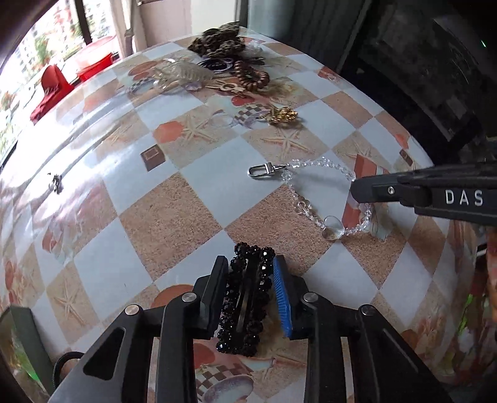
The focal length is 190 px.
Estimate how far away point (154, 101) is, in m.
0.184
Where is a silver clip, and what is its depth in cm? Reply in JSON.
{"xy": [270, 170], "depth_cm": 15.8}
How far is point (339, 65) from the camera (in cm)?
48.1
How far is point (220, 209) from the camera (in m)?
0.145
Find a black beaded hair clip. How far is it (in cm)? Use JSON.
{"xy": [249, 283], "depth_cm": 11.8}
